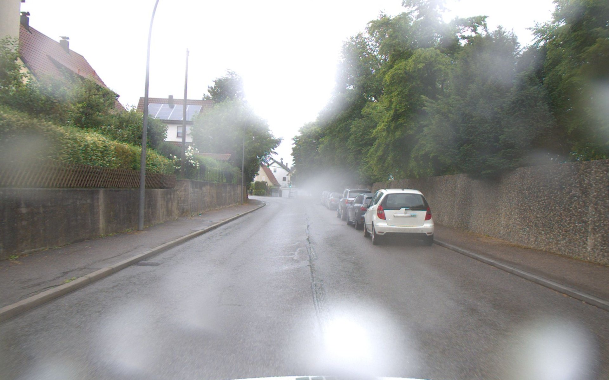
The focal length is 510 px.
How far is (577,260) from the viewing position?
37.0 ft

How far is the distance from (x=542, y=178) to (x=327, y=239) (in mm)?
6391

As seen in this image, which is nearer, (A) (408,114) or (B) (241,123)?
(A) (408,114)

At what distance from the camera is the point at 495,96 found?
15884mm

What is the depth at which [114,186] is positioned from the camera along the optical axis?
50.6 feet

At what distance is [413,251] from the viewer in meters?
13.4

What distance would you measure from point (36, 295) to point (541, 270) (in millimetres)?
8571

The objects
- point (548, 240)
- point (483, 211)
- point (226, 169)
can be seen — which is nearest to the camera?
point (548, 240)

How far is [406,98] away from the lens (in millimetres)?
24503

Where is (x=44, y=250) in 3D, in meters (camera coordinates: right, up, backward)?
(-5.65, -1.29, -10.92)

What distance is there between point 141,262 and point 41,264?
1.84m

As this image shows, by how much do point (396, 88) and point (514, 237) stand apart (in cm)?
1260

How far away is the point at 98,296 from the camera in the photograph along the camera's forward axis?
24.1ft

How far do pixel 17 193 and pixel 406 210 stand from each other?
968 centimetres

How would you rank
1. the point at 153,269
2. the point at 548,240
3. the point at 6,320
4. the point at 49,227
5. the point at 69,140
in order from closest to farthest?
the point at 6,320, the point at 153,269, the point at 49,227, the point at 69,140, the point at 548,240

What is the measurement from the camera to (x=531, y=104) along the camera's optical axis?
1532cm

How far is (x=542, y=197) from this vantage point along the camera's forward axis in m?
14.0

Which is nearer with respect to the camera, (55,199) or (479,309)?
(479,309)

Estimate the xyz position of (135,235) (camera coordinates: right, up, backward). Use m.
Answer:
(-5.20, -1.39, -15.33)

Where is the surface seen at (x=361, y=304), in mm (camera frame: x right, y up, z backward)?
(706, -1509, -6903)

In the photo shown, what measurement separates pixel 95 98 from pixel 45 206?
1112 centimetres

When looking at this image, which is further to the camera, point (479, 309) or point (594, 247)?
point (594, 247)

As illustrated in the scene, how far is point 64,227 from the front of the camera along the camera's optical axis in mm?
11916
